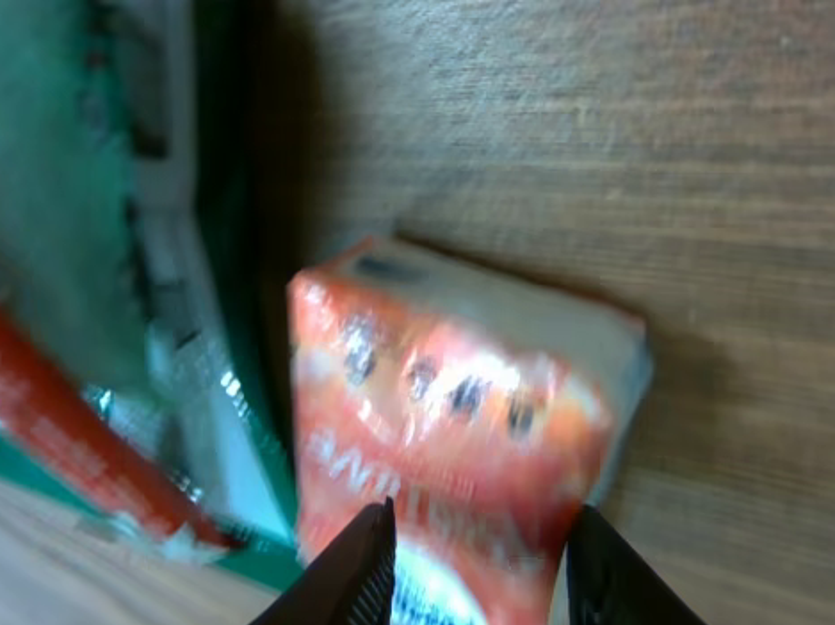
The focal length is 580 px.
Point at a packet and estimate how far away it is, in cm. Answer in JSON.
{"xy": [472, 374], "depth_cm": 7.8}
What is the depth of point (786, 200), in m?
0.078
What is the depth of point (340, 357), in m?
0.087
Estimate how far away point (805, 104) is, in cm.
7.3
